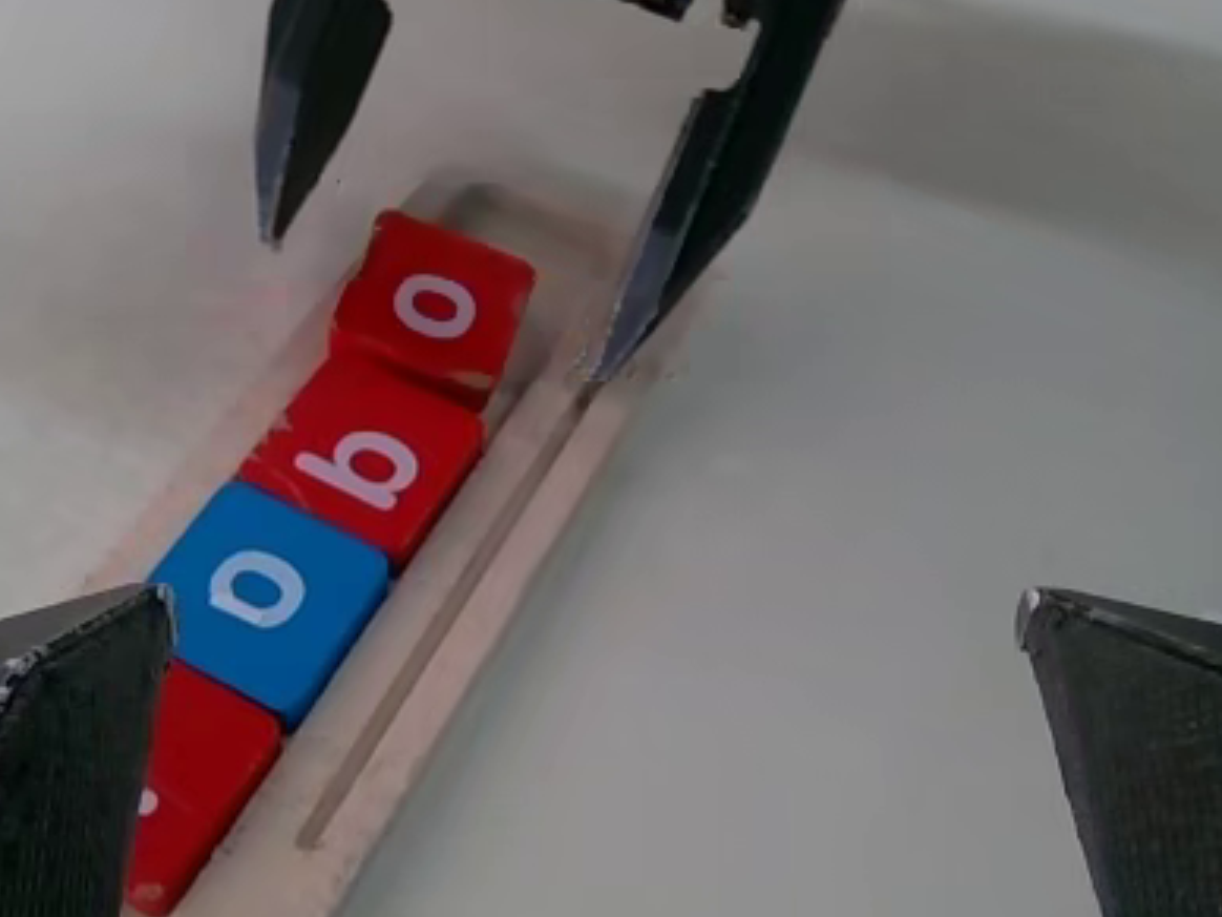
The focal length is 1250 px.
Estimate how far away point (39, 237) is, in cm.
23.8
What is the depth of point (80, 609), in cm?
9.2
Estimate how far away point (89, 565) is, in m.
0.202
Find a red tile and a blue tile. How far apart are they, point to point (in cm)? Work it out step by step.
Red tile: pixel (436, 297), depth ≈ 21.8 cm
Blue tile: pixel (275, 594), depth ≈ 19.2 cm
Offset in the image plane ≈ 5.6 cm
Depth offset = 21.8 - 19.2 = 2.6 cm
Straight-line distance = sqrt(offset in the image plane^2 + depth offset^2) = sqrt(5.6^2 + 2.6^2) = 6.2 cm
